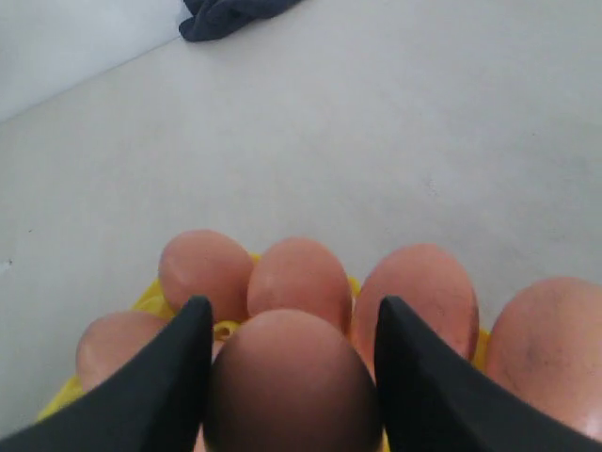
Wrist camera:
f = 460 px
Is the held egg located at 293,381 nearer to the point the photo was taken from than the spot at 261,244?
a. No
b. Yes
b
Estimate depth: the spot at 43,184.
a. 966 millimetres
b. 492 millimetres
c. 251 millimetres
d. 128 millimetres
b
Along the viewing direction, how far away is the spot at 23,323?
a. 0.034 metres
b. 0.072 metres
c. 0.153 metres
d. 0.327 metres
d
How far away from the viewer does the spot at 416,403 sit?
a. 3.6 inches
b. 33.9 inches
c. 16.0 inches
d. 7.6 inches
a
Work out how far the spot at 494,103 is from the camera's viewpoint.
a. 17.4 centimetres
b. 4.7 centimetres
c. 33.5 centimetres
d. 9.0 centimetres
c
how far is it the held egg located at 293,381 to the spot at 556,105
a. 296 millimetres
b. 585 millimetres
a
